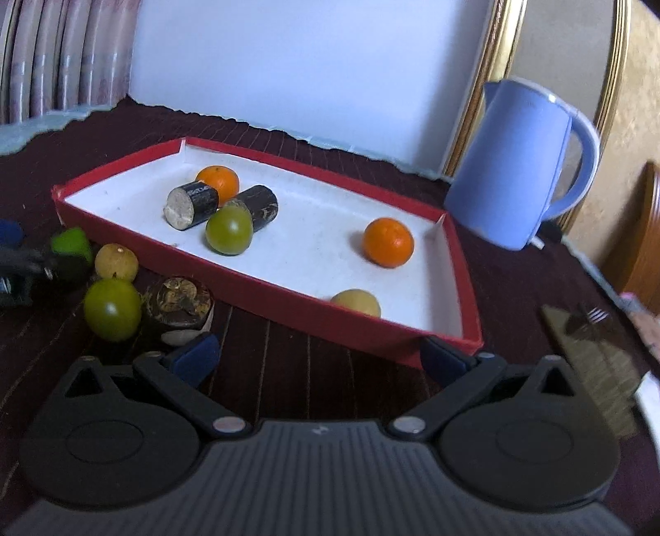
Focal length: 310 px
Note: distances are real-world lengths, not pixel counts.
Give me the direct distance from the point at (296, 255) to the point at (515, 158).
about 32.3 cm
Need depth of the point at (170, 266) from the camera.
about 17.1 cm
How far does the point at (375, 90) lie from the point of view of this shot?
about 75.2 cm
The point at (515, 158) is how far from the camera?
about 33.2 cm
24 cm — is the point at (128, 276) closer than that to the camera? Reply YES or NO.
YES
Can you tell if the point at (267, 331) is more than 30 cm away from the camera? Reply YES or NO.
NO
